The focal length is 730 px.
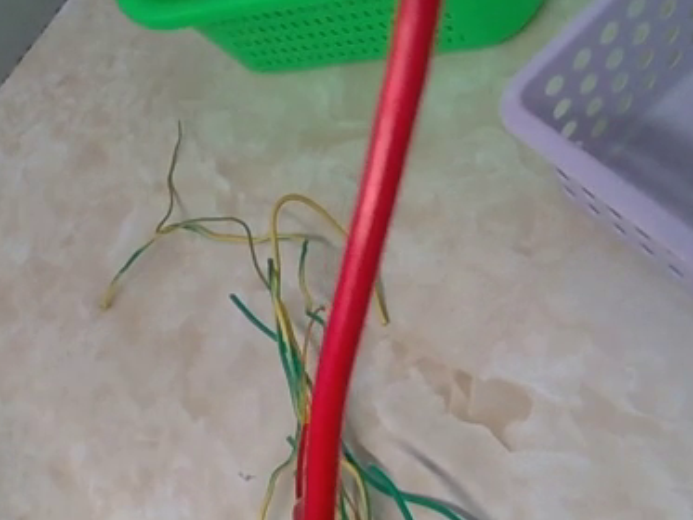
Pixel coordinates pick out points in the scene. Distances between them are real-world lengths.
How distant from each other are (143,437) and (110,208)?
17.2 cm

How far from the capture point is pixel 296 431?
1.186ft

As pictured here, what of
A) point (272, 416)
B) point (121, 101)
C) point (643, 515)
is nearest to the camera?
point (643, 515)

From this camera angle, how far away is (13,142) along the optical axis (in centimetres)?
58.0

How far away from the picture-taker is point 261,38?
0.425m

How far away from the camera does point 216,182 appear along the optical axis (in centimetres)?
46.4

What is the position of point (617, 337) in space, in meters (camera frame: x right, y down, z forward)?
(0.117, 0.034, 0.322)

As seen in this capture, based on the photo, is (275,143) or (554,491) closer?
(554,491)

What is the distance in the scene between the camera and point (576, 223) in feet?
1.161

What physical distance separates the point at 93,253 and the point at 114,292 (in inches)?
1.61

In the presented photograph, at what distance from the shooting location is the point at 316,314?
0.390 m

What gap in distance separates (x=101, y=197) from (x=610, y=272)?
0.338 m

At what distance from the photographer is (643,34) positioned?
325mm

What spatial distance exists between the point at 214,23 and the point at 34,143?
0.235m

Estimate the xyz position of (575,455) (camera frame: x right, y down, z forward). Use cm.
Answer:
(9.6, 8.3, 30.7)

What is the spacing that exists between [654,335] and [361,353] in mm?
135

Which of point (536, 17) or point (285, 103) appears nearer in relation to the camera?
point (536, 17)

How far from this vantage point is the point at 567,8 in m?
0.413

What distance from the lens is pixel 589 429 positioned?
1.015 ft

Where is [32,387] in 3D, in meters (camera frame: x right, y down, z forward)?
(-0.203, 0.082, 0.453)

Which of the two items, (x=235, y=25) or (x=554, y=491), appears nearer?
(x=554, y=491)

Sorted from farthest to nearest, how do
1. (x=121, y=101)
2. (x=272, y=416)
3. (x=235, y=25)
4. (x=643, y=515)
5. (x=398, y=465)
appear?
(x=121, y=101), (x=235, y=25), (x=272, y=416), (x=398, y=465), (x=643, y=515)

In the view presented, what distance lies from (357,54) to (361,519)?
0.865ft
